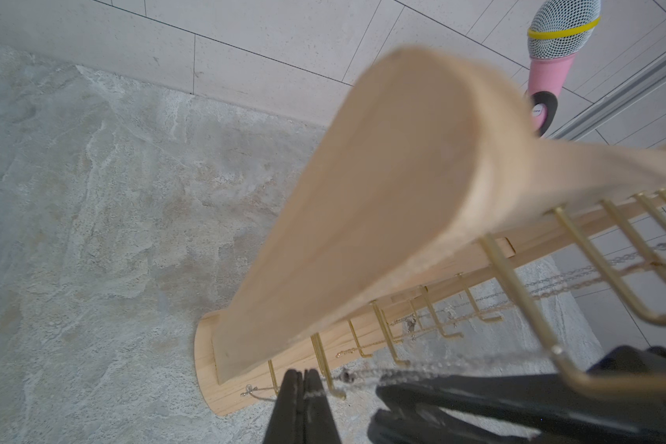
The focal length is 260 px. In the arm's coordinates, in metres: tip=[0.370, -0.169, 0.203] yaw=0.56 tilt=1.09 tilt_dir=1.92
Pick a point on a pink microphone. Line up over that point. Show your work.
Pink microphone: at (567, 16)
Going straight down, the gripper lands at: (230, 399)
Offset right in the image ≈ 0.220 m
Offset up in the image ≈ 0.269 m
Image right, in the arm's axes = (cos(yaw), sin(yaw)) = (cos(0.56), sin(0.56)) = (0.847, 0.531)
Image up, in the arm's axes = (-sin(yaw), cos(yaw)) = (-0.531, 0.847)
Move = offset right × image right + offset up × image up = 0.220 × (0.847, 0.531) + 0.269 × (-0.531, 0.847) = (0.044, 0.345) m
New position = tip + move = (0.370, -0.169) + (0.044, 0.345) = (0.414, 0.176) m
Distance to move = √(0.044² + 0.345²) = 0.348 m
Lined up to begin with (within 0.02 m)? 0.348 ≥ 0.02, so no
